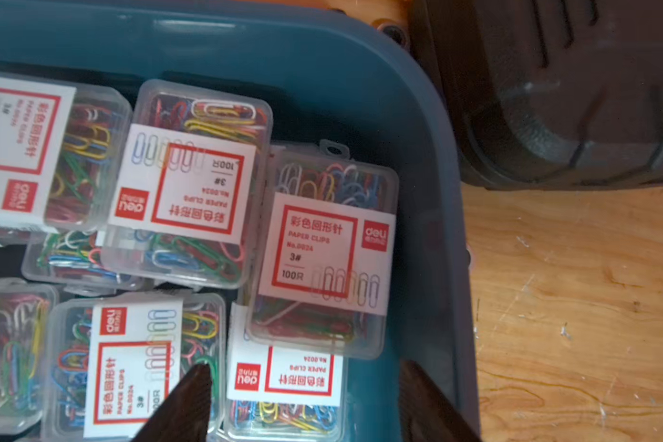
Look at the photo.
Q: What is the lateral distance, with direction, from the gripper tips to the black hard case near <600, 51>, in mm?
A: 114 right
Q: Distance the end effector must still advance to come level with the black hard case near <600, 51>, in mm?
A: 74
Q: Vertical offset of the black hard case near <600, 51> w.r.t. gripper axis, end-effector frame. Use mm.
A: 80 up
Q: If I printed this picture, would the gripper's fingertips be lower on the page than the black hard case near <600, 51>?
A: yes
